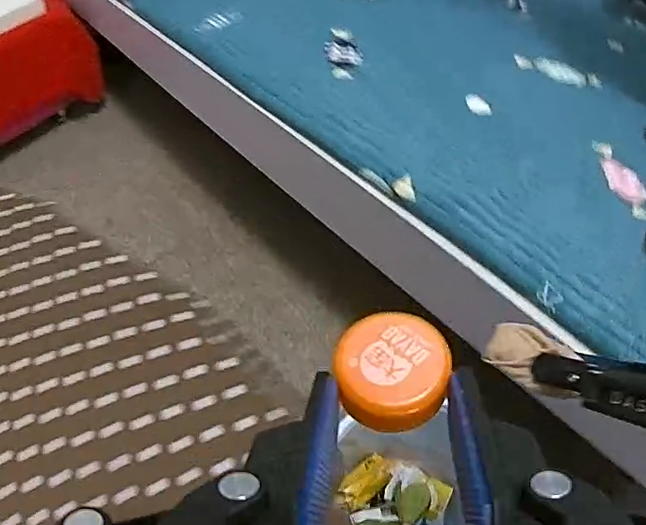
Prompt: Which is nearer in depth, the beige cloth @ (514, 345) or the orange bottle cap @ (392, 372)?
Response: The orange bottle cap is closest.

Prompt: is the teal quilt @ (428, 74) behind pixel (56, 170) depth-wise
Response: no

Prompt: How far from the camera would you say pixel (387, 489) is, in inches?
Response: Maybe 29.0 inches.

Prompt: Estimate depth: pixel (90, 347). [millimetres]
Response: Roughly 180 millimetres.

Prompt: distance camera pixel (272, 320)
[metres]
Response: Looks like 0.990 metres.

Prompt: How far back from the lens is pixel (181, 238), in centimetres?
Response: Roughly 109.8 centimetres.

